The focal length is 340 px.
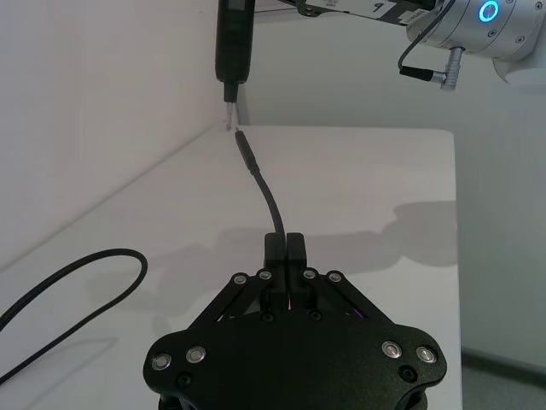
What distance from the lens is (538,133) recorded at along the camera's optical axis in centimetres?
68.3

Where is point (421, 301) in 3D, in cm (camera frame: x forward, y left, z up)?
(29.0, -12.9, -8.3)

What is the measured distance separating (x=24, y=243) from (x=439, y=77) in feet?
1.753

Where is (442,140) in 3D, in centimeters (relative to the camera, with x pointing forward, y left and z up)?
(57.6, -29.4, 11.4)

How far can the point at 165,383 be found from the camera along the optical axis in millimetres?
91

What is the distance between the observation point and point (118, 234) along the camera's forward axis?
1.529ft

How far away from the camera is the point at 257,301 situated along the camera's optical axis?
13.6cm

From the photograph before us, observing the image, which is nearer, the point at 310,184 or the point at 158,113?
the point at 310,184

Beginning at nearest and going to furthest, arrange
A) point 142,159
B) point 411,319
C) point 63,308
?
point 411,319 < point 63,308 < point 142,159

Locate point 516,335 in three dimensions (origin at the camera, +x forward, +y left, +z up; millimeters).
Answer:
(934, -687, -362)

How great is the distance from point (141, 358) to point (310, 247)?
7.86 inches

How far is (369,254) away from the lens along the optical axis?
0.353 metres

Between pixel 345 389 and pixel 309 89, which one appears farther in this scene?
pixel 309 89

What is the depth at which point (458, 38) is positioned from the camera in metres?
0.256

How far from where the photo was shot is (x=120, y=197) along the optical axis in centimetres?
56.9

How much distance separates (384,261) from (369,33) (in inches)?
22.09

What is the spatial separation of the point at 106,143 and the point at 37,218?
0.522 feet

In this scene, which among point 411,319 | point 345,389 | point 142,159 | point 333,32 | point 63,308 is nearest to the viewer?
point 345,389

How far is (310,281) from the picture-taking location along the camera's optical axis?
0.474 feet

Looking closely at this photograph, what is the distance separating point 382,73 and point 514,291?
2.180 feet

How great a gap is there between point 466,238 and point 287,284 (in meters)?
0.863

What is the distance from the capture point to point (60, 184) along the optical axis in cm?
49.4

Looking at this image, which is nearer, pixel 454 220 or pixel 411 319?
pixel 411 319
